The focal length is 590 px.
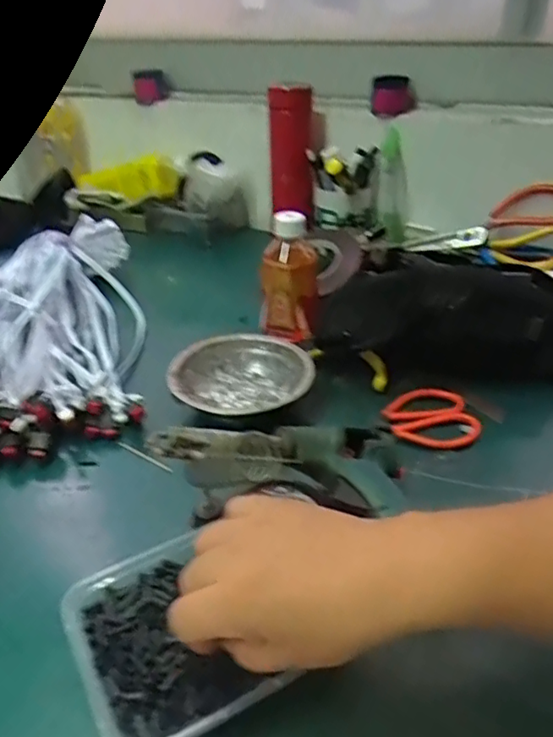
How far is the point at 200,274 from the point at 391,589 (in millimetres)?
686

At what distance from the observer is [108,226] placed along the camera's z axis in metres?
0.754

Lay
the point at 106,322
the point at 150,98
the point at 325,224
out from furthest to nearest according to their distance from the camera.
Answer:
the point at 150,98 > the point at 325,224 > the point at 106,322

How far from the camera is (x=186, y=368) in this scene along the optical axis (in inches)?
21.56

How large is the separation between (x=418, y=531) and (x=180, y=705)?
14.3 cm

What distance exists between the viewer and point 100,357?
2.017 feet

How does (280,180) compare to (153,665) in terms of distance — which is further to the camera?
(280,180)

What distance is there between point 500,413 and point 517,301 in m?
0.106

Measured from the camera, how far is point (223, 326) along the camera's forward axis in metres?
0.908

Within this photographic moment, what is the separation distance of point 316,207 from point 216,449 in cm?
48.6

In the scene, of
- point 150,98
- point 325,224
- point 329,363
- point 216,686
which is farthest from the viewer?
point 150,98

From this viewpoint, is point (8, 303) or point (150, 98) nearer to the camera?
point (8, 303)

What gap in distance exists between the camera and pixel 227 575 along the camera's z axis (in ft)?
0.911

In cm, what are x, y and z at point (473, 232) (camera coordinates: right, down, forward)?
(24.1, -16.6, 72.0)

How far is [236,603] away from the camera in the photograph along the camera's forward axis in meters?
0.267

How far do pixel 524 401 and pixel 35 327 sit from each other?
1.553 feet

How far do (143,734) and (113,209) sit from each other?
2.549 ft

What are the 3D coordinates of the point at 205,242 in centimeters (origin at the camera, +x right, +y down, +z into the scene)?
(-10.2, -18.2, 84.7)

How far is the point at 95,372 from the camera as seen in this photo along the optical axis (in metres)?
0.561

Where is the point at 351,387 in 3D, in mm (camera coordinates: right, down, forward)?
(70, 18, 553)

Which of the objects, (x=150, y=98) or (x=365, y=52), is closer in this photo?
(x=365, y=52)

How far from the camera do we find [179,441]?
0.374 metres

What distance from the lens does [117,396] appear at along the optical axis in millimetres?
540
